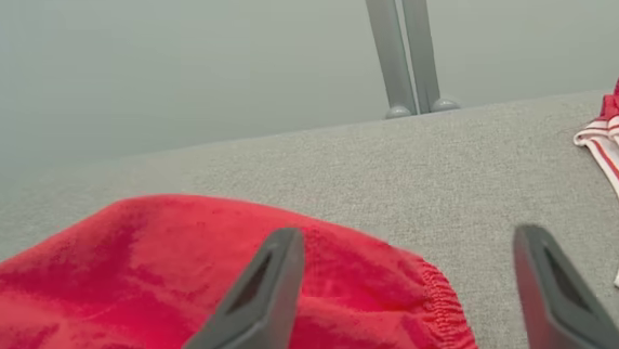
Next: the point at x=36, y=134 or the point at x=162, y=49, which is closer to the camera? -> The point at x=162, y=49 is closest.
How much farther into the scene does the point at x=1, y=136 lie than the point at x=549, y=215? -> Roughly 63.1 cm farther from the camera.
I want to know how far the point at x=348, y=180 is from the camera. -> Looks like 37.5 cm.
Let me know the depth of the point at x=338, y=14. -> 70.0 cm, roughly.
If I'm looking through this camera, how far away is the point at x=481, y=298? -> Looks like 24.9 cm.
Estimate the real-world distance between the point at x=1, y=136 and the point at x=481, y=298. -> My estimate is 88.2 cm.
